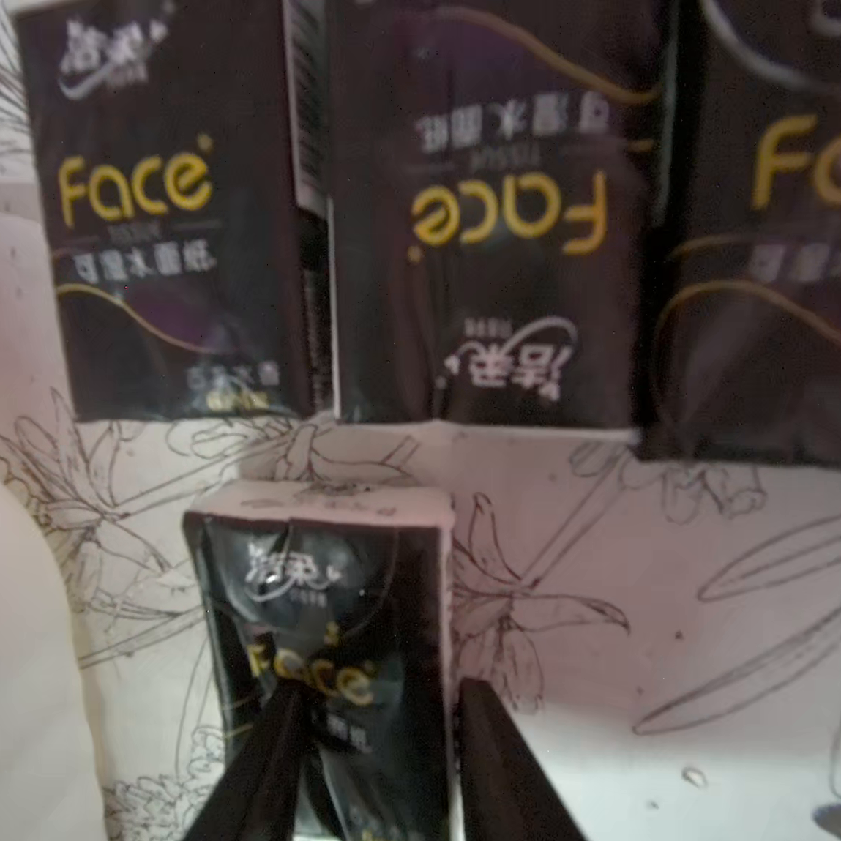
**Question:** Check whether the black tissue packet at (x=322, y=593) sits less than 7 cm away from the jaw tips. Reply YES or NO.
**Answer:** YES

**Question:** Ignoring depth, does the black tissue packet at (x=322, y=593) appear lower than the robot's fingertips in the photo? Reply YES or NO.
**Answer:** NO

